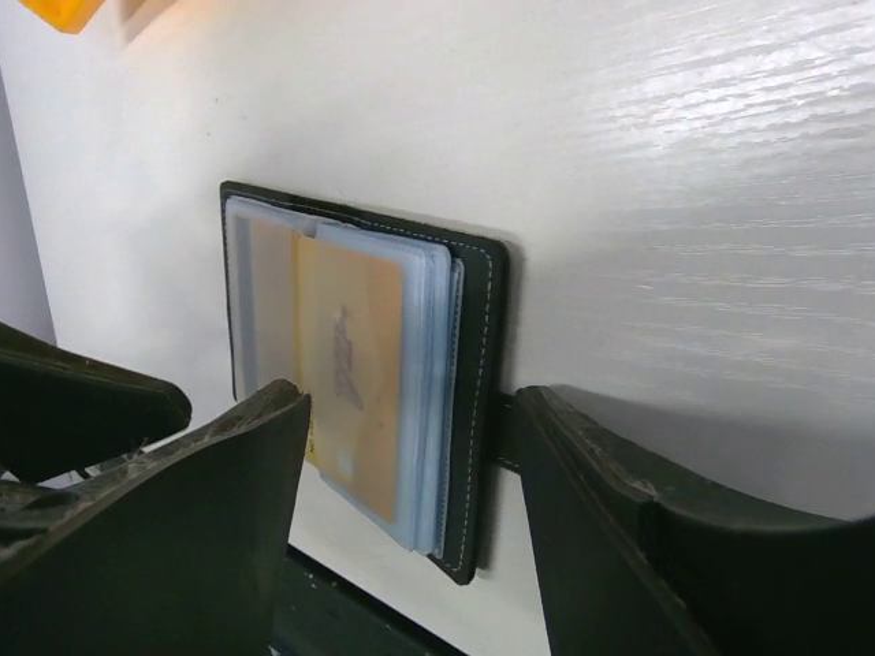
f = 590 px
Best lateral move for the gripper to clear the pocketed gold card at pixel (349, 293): right.
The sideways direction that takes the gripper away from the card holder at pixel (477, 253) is left.
